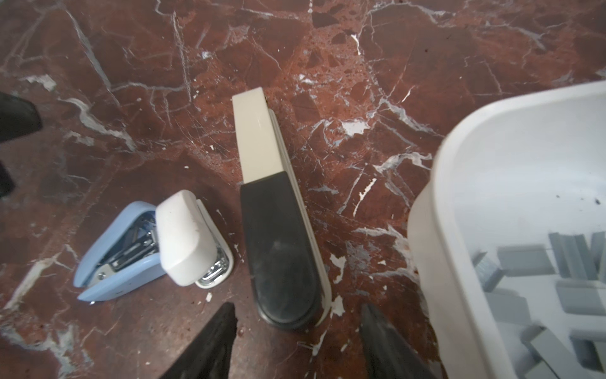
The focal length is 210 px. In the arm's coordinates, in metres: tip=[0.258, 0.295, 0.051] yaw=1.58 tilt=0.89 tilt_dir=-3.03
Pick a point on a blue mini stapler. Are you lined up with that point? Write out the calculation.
Blue mini stapler: at (138, 253)
Spot straight below the gripper: (292, 313)
Gap right in the picture ≈ -0.101 m
Gap up in the picture ≈ 0.029 m
Picture right, in the arm's axes = (cos(yaw), sin(yaw)) = (cos(1.58), sin(1.58)) = (-0.009, 1.000)
Picture up, in the arm's axes = (-sin(yaw), cos(yaw)) = (-1.000, -0.009)
Move = gap right × picture right + gap up × picture up = -0.101 × (-0.009, 1.000) + 0.029 × (-1.000, -0.009) = (-0.028, -0.101) m
Goal = tip + move = (0.258, 0.295) + (-0.028, -0.101) = (0.230, 0.194) m
Length of the move = √((-0.028)² + (-0.101)²) = 0.105 m
Lined up (within 0.02 m)? 0.105 ≥ 0.02, so no
